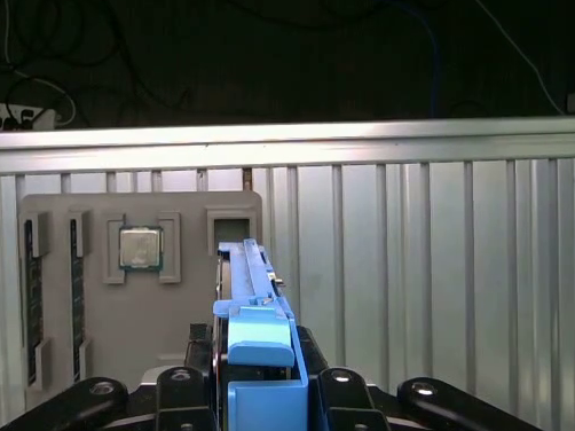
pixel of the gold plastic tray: gold plastic tray not visible
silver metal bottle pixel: can't see any silver metal bottle
grey tray (x, y): (146, 329)
